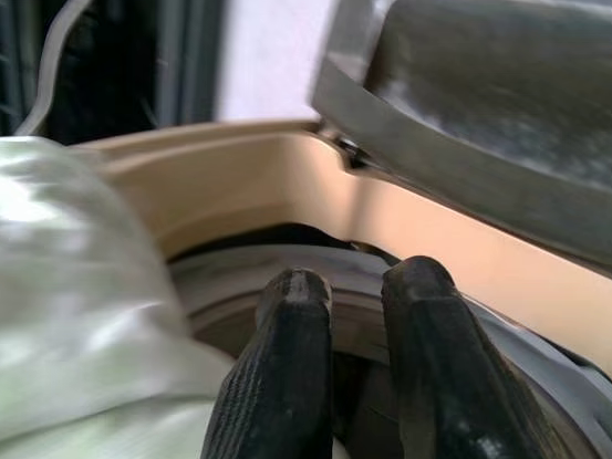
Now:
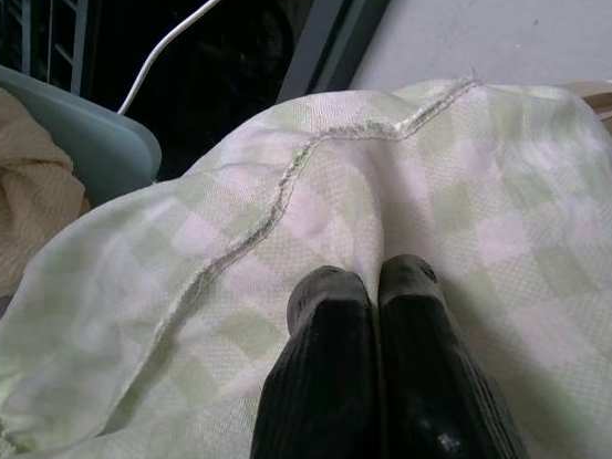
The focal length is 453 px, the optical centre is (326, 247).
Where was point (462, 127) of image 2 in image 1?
out of view
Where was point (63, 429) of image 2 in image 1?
out of view
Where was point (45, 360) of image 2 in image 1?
out of view
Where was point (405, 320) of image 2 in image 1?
on the gripper
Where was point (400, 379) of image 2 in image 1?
on the gripper
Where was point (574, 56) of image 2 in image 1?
hidden
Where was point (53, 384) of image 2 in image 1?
out of view
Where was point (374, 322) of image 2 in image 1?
on the gripper
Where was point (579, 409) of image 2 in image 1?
out of view
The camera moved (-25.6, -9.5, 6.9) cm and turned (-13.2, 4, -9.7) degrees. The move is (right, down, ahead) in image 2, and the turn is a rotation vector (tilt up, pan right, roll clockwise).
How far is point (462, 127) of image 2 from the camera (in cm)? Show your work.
In image 1: out of view, so can't triangulate
Estimated depth: about 12.1 cm
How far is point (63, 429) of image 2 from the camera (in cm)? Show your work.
In image 1: out of view, so can't triangulate
Estimated depth: about 13.3 cm
